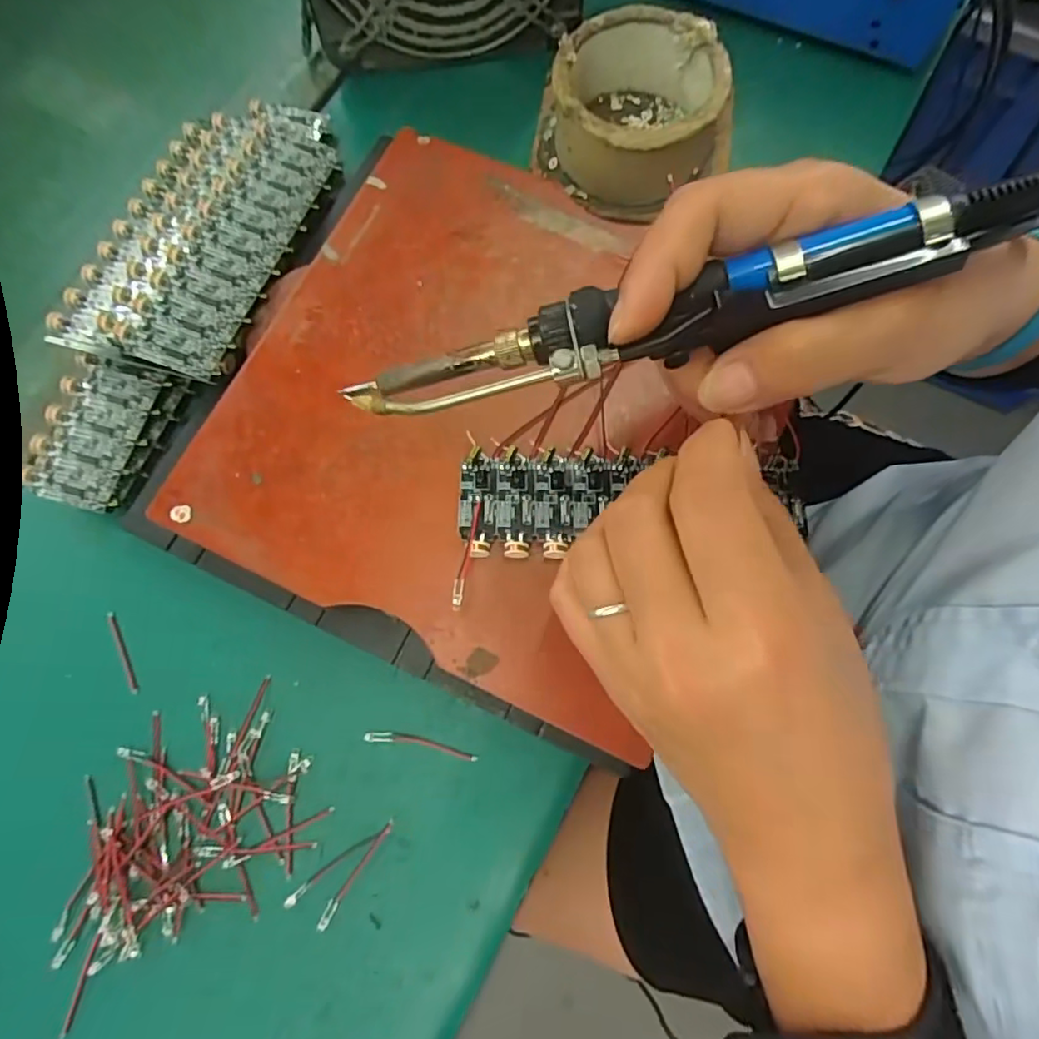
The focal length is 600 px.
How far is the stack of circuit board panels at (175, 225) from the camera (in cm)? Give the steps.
Endpoints: (279, 105), (129, 360)
Physical size ≈ 15.3 cm
Apparent size = √((279 - 129)² + (360 - 105)²) = 296 px
Distance = focal length · physical size / apparent size = 600 · 15.3 / 296 = 31.0 cm
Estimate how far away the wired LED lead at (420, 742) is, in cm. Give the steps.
Endpoints: (364, 735), (476, 756)
Physical size ≈ 5.0 cm
Apparent size = √((476 - 364)² + (756 - 735)²) = 114 px
Distance = focal length · physical size / apparent size = 600 · 5.0 / 114 = 26.3 cm
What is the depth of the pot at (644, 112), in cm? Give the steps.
Endpoints: (633, 4), (631, 222)
Physical size ≈ 11.7 cm
Apparent size = √((633 - 631)² + (222 - 4)²) = 218 px
Distance = focal length · physical size / apparent size = 600 · 11.7 / 218 = 32.2 cm
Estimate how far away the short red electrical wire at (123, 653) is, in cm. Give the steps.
Endpoints: (109, 612), (136, 694)
Physical size ≈ 3.9 cm
Apparent size = √((136 - 109)² + (694 - 612)²) = 86 px
Distance = focal length · physical size / apparent size = 600 · 3.9 / 86 = 27.2 cm
